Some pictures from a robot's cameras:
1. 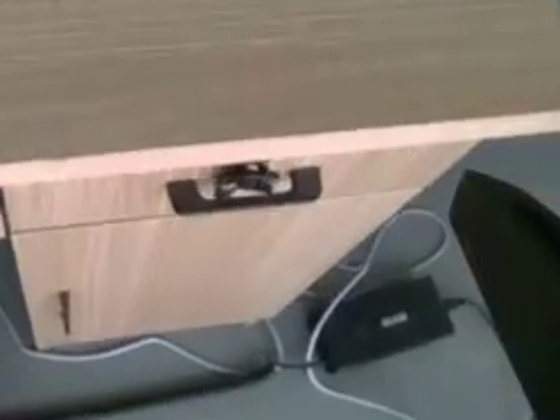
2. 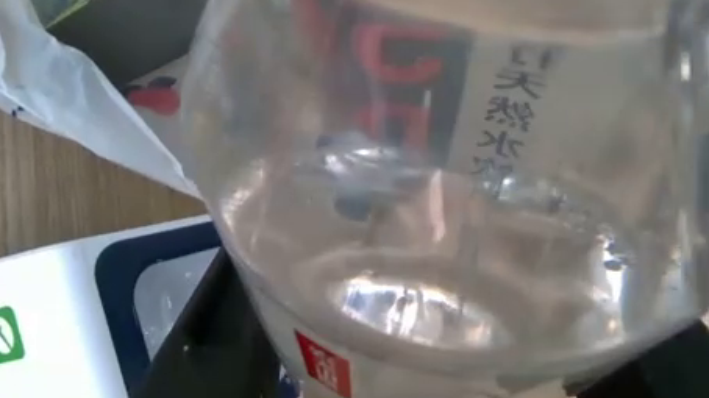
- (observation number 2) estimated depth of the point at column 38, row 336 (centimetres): 15.8
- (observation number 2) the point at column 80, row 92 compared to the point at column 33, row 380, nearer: point at column 33, row 380
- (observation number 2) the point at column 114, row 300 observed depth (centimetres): 16.2
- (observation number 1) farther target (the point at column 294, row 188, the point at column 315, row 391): point at column 315, row 391
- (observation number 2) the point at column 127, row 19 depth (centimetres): 21.0
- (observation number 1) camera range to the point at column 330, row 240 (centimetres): 68.7
